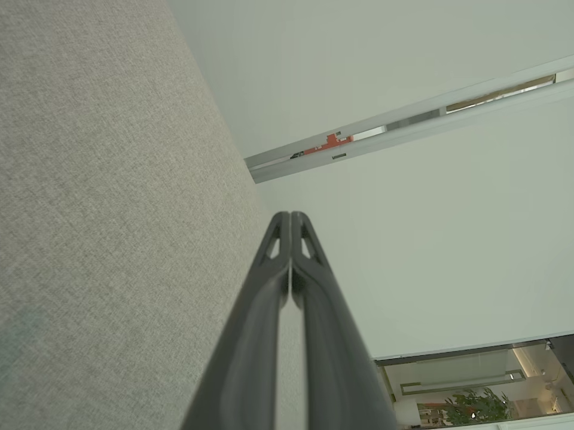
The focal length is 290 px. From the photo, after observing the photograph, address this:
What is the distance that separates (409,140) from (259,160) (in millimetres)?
373

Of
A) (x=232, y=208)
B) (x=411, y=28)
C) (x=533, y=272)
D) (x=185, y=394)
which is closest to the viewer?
(x=185, y=394)

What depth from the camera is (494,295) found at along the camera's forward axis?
3.116 ft

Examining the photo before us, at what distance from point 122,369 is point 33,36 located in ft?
0.650

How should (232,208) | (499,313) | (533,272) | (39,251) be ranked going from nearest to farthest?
1. (39,251)
2. (232,208)
3. (533,272)
4. (499,313)

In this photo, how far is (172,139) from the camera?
25.4cm

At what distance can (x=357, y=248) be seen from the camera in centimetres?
88.6

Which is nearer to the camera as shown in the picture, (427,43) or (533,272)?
(427,43)

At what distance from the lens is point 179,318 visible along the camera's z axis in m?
0.214

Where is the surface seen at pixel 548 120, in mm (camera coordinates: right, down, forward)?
(594, -214, 644)

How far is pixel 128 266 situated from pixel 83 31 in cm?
16.4

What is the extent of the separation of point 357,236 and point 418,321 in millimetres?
446

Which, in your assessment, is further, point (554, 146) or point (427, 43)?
point (554, 146)

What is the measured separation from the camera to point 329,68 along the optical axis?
0.631 m

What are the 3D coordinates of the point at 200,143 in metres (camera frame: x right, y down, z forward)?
(-0.091, -0.075, 0.301)

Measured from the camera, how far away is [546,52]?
57.5cm

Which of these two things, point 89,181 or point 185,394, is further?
point 185,394

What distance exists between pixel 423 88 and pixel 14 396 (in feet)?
2.486

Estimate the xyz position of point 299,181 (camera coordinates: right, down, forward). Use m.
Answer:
(0.035, -0.091, 0.779)

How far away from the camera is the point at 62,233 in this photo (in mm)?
148

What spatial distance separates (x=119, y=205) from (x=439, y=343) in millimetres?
1252

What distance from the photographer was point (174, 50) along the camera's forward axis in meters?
0.303

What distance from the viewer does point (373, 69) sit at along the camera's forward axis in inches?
24.56
